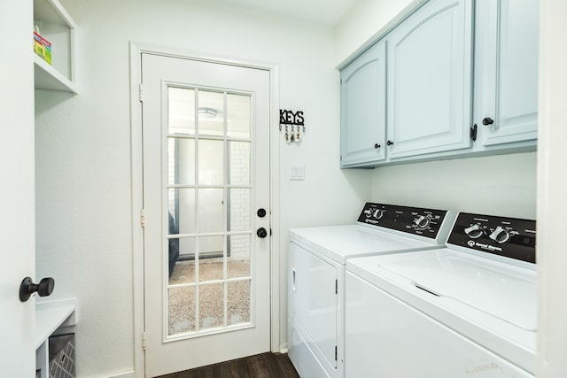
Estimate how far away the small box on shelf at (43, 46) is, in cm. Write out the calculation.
Edges: (34, 31), (51, 64)
Physical span ≈ 19.1 cm
Apparent span = √((51 - 34)² + (64 - 31)²) = 37 px
Focal length ≈ 250 px
Distance = focal length × physical span / apparent span = 250 × 19.1 / 37 = 129.1 cm
